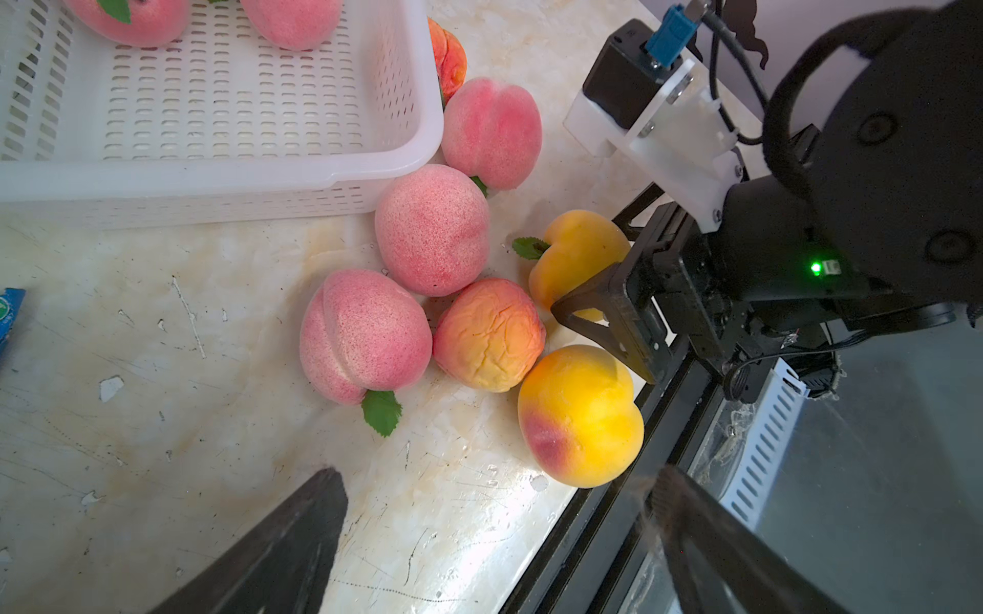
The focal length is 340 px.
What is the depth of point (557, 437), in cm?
20.1
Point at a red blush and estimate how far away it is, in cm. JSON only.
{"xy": [553, 441], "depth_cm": 20.3}
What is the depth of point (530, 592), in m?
0.228
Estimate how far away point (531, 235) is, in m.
0.314
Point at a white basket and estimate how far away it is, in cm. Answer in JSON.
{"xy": [212, 180], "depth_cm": 15.2}
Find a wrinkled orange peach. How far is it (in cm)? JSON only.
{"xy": [488, 334], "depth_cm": 20.5}
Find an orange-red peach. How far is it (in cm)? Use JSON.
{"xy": [450, 58], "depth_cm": 28.0}
